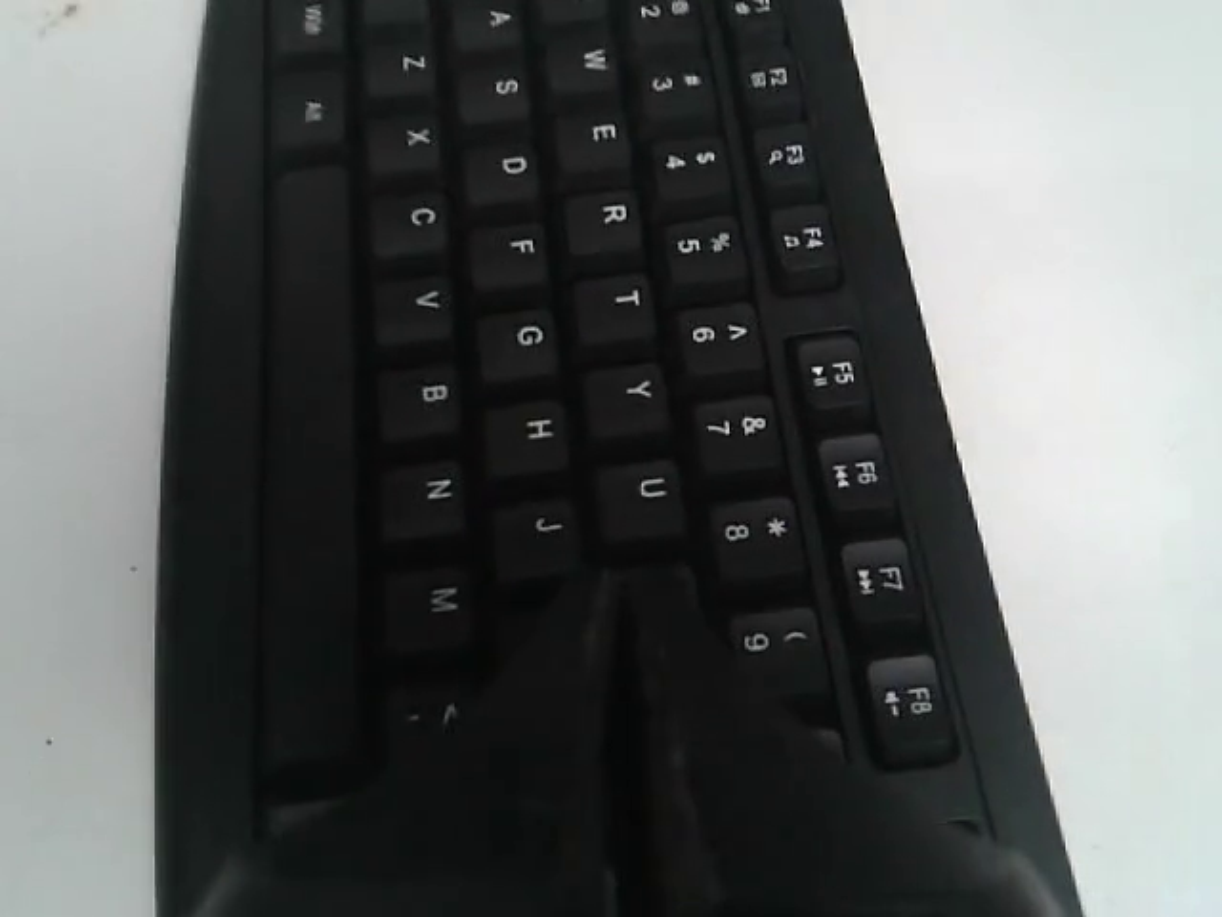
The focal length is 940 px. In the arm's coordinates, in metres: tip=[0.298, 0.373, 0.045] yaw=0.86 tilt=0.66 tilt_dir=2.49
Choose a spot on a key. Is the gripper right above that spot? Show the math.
Key: pixel (913, 730)
Going straight down, the gripper lands at: (623, 691)
Gap right in the image ≈ 0.046 m
Gap up in the image ≈ -0.006 m
Image right, in the arm's axes = (cos(yaw), sin(yaw)) = (cos(0.86), sin(0.86)) = (0.652, 0.758)
Image up, in the arm's axes = (-sin(yaw), cos(yaw)) = (-0.758, 0.652)
Move = gap right * image right + gap up * image up = 0.046 * (0.652, 0.758) + (-0.006) * (-0.758, 0.652) = (0.035, 0.031) m
New position = tip + move = (0.298, 0.373) + (0.035, 0.031) = (0.333, 0.404) m
Distance to move = sqrt(0.035^2 + 0.031^2) = 0.047 m
Lined up (within 0.02 m)? 0.047 >= 0.02, so no
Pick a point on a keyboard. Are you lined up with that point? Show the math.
Keyboard: pixel (545, 300)
Going straight down, the gripper lands at: (623, 691)
Gap right in the image ≈ -0.016 m
Gap up in the image ≈ 0.072 m
Image right, in the arm's axes = (cos(yaw), sin(yaw)) = (cos(0.86), sin(0.86)) = (0.652, 0.758)
Image up, in the arm's axes = (-sin(yaw), cos(yaw)) = (-0.758, 0.652)
Move = gap right * image right + gap up * image up = -0.016 * (0.652, 0.758) + 0.072 * (-0.758, 0.652) = (-0.065, 0.035) m
New position = tip + move = (0.298, 0.373) + (-0.065, 0.035) = (0.233, 0.408) m
Distance to move = sqrt((-0.065)^2 + 0.035^2) = 0.074 m
Lined up (within 0.02 m)? 0.074 >= 0.02, so no
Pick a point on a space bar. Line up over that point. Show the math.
Space bar: pixel (312, 705)
Going straight down, the gripper lands at: (623, 691)
Gap right in the image ≈ -0.052 m
Gap up in the image ≈ -0.002 m
Image right, in the arm's axes = (cos(yaw), sin(yaw)) = (cos(0.86), sin(0.86)) = (0.652, 0.758)
Image up, in the arm's axes = (-sin(yaw), cos(yaw)) = (-0.758, 0.652)
Move = gap right * image right + gap up * image up = -0.052 * (0.652, 0.758) + (-0.002) * (-0.758, 0.652) = (-0.032, -0.041) m
New position = tip + move = (0.298, 0.373) + (-0.032, -0.041) = (0.266, 0.332) m
Distance to move = sqrt((-0.032)^2 + (-0.041)^2) = 0.052 m
Lined up before moving (within 0.02 m)? 0.052 >= 0.02, so no
